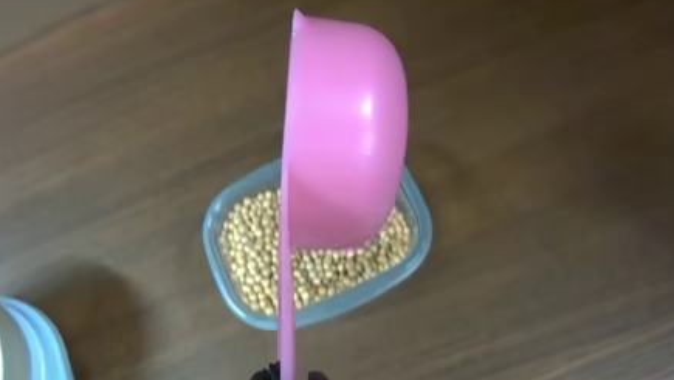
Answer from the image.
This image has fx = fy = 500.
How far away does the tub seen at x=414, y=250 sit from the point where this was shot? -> 35.8 cm
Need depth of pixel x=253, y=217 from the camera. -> 38.0 cm
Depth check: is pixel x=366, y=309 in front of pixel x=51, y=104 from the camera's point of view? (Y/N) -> Y
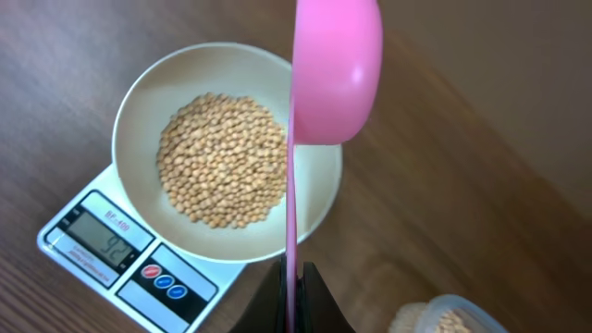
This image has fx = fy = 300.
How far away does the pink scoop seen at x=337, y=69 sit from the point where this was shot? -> 9.9 cm
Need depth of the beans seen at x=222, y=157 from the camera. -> 26.3 cm
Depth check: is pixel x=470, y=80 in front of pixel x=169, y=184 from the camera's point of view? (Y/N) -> N
